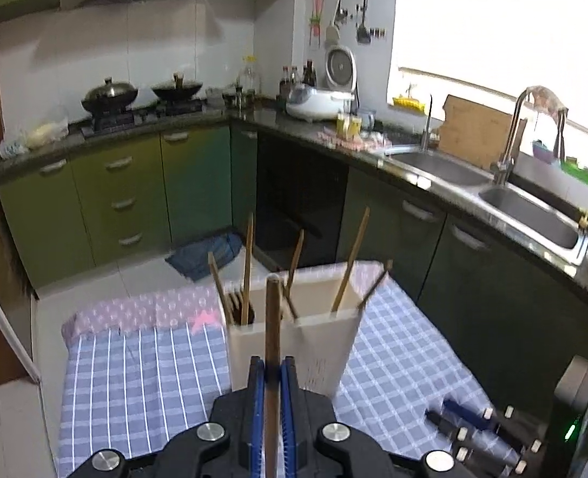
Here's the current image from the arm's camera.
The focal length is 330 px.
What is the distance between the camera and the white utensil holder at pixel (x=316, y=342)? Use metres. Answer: around 0.324 m
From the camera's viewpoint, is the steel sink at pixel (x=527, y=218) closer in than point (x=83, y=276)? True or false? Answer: true
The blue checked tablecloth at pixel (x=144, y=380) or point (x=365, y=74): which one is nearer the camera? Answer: the blue checked tablecloth at pixel (x=144, y=380)
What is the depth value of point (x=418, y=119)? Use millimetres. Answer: around 1449 mm
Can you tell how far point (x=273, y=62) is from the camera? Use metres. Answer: around 2.010 m
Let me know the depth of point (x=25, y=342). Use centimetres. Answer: around 105.0 cm
